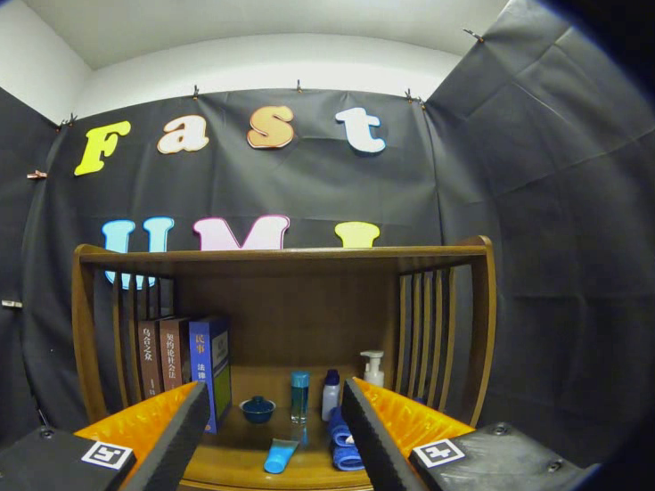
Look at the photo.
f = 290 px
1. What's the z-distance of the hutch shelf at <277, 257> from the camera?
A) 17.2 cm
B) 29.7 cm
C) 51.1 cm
B)
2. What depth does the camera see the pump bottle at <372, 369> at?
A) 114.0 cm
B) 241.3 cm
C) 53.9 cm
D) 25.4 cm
C)
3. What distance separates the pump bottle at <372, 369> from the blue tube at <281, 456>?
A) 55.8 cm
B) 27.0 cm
B)
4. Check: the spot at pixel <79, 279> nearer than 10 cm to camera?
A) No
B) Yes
A)
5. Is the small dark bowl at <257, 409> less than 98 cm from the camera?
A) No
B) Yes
B)
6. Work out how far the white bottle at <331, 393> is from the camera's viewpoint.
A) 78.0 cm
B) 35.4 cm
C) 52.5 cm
C)
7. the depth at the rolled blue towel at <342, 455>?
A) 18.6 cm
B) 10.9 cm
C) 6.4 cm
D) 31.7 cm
D)
